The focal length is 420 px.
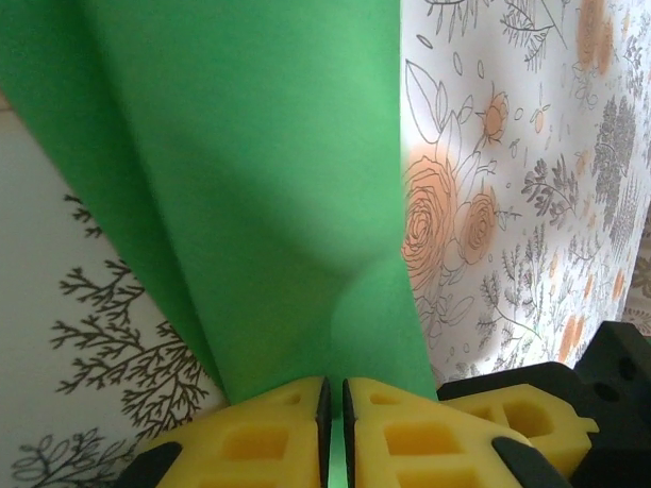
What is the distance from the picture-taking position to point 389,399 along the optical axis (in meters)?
0.078

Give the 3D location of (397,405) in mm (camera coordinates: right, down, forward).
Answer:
(13, 29, 75)

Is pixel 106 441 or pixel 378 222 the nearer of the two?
pixel 106 441

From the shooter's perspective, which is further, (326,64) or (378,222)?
(378,222)

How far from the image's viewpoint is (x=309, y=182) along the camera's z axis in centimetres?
7.2

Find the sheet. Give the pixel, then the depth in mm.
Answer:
[251,180], 65 mm

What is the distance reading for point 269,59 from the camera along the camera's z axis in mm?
61

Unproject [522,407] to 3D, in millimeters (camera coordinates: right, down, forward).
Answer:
(54, 45, 111)

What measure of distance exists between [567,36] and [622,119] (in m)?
0.179

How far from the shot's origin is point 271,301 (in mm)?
75

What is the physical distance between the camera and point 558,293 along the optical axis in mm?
265

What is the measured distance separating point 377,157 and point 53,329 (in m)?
0.061

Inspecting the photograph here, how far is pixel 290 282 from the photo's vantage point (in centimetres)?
7.7

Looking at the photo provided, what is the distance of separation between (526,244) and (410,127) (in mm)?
119

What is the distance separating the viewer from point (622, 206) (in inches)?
15.66

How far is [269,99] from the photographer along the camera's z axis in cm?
6.3

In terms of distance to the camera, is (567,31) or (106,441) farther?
(567,31)
